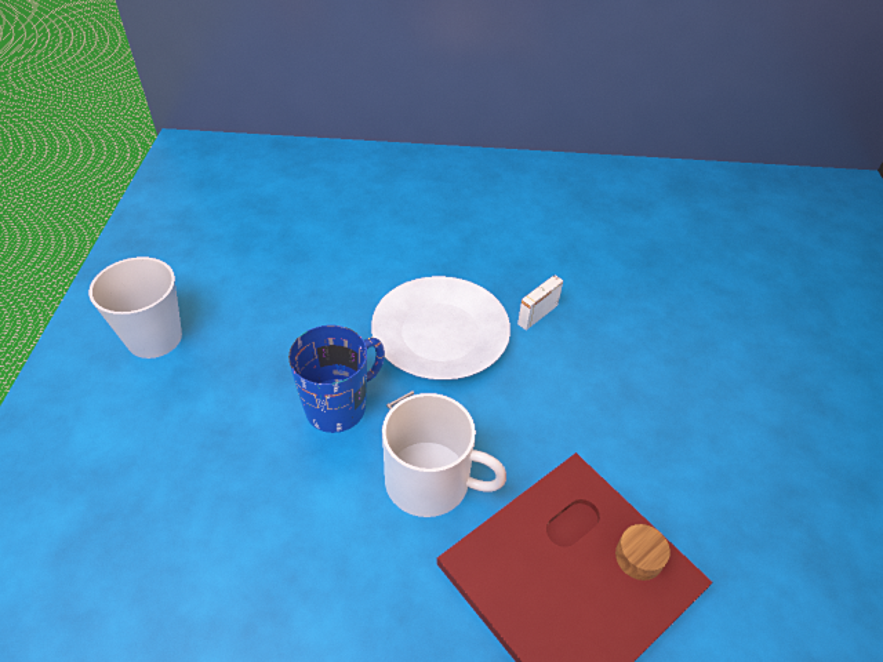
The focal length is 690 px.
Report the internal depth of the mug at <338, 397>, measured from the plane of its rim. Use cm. around 9 centimetres
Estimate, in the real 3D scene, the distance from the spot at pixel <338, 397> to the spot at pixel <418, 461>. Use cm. around 11 centimetres
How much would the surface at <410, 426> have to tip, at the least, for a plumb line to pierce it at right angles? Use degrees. around 90 deg
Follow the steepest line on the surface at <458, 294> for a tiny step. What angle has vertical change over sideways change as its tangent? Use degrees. around 20 deg
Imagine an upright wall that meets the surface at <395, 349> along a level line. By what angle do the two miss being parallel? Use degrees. around 72 deg
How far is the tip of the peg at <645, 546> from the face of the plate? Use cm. around 2 centimetres
